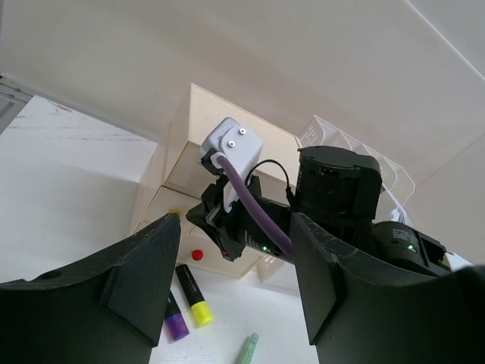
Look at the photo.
(1) The red knob at pixel column 197, row 255 closer than 70 cm to the fingertips? Write 1 for yes and 0 for no.
Solution: 1
